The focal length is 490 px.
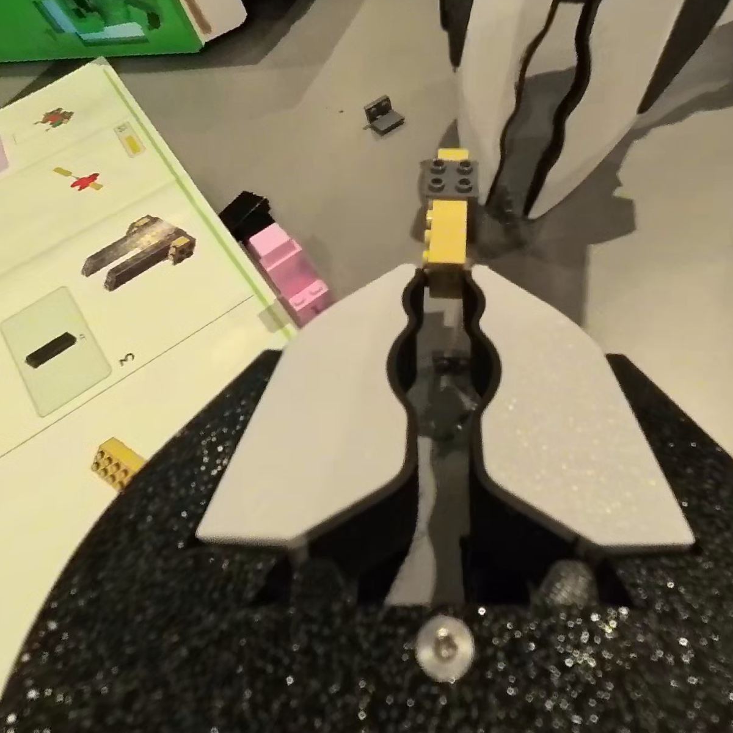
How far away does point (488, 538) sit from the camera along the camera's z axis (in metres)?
0.077

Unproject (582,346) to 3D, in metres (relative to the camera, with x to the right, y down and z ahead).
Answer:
(0.043, -0.004, 0.092)

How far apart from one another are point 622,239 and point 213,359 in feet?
0.596

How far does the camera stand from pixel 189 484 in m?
0.077

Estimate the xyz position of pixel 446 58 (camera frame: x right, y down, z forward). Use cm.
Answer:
(5.2, -19.8, 28.8)

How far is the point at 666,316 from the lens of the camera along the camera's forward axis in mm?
171

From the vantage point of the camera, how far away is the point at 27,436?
22.5cm

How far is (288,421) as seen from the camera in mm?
85

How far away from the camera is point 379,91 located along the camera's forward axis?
28.9cm

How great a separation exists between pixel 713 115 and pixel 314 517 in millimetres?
268

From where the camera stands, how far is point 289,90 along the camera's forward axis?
0.315 meters

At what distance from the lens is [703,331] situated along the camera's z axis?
0.164 m

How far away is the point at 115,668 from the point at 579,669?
48mm

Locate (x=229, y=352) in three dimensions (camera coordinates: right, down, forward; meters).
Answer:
(-0.055, -0.009, 0.220)

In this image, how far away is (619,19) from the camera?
13.8 centimetres
